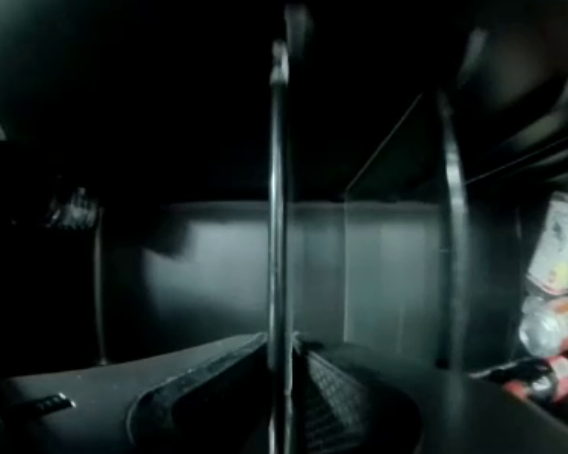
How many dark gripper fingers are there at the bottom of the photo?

There are two dark gripper fingers.

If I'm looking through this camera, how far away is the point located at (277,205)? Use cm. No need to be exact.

9 cm

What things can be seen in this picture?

gripper fingers, metal rod, dark panels, bottles

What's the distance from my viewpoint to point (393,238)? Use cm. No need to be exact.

28 cm

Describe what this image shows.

A dark, blurry view past a gripper shows a shiny upright rod in the middle, grey panels behind it, and a few bottle-like items at the right edge.

